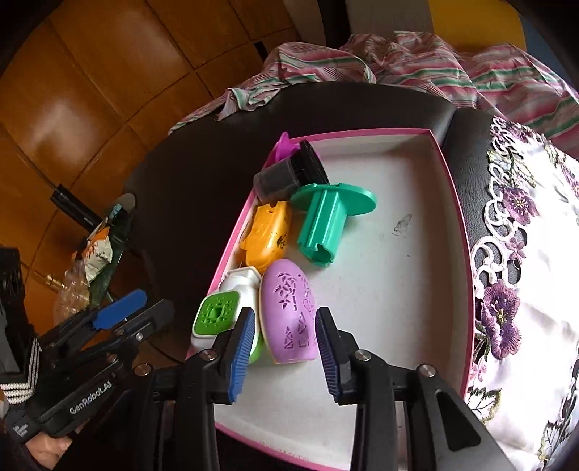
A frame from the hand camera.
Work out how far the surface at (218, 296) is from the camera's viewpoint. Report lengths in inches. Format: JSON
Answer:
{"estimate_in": 6.1}
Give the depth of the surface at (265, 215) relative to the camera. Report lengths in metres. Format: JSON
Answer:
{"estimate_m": 0.201}
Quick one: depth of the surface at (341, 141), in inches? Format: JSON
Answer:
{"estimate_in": 9.0}
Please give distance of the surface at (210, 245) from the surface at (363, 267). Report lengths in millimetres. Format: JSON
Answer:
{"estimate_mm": 177}
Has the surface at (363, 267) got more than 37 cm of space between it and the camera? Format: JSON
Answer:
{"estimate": false}
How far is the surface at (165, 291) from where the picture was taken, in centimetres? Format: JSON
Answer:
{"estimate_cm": 25.1}
